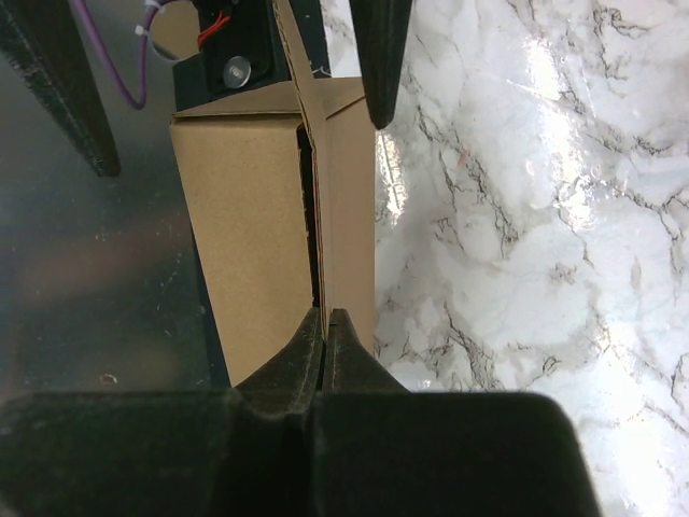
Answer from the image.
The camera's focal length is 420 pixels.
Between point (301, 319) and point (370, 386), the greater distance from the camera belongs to point (301, 319).
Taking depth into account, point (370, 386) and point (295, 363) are 21 mm apart.
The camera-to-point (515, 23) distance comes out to 297 mm.
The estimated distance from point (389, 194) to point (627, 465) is 240 mm.
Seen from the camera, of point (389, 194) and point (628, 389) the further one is point (389, 194).
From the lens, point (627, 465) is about 263 mm away.
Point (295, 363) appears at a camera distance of 93 mm.
